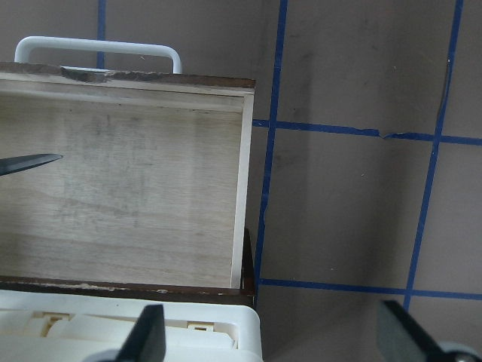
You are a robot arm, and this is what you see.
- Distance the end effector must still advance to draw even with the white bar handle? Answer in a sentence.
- The remaining forward travel before the fingers are even with the white bar handle is 206 millimeters.
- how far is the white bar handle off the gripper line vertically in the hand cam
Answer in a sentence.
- In the wrist view, the vertical jog that puts the tool tip in line with the white bar handle is 179 millimeters up.
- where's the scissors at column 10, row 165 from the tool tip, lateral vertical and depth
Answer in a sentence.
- For the jaws to reach the scissors at column 10, row 165, they need to travel 201 millimeters to the left, 60 millimeters up and 129 millimeters forward.
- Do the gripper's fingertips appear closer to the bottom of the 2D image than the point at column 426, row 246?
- Yes.
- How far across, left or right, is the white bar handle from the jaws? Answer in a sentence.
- The side offset from the fingertips to the white bar handle works out to 227 millimeters to the left.
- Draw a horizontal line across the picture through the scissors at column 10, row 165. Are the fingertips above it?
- No.
